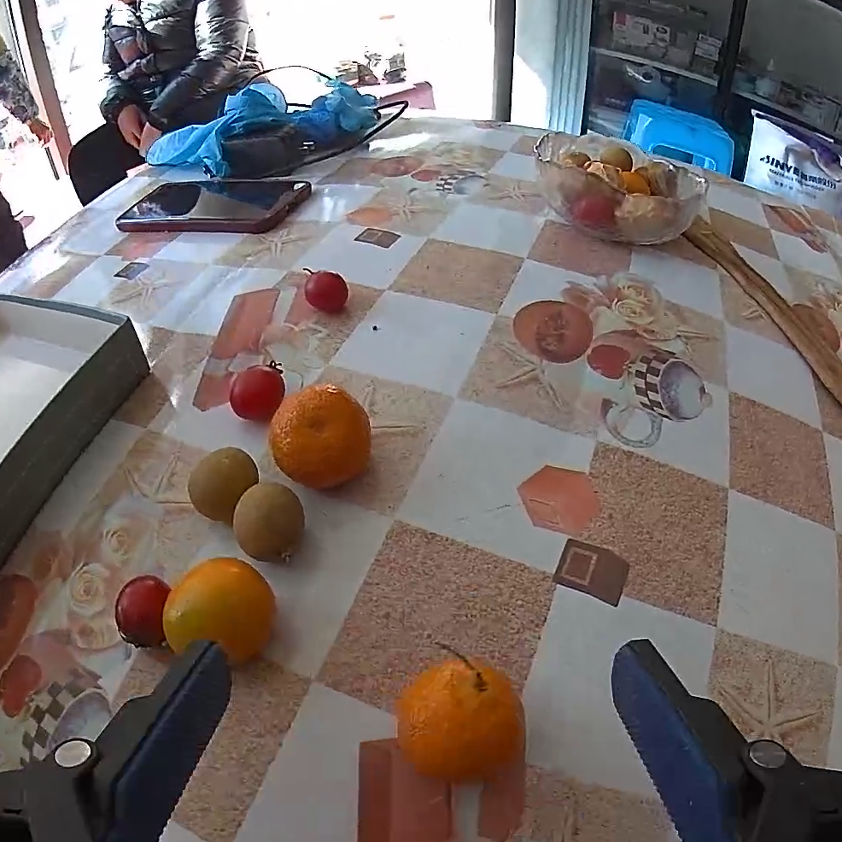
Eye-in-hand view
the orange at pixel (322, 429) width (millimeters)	36
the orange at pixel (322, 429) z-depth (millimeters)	178
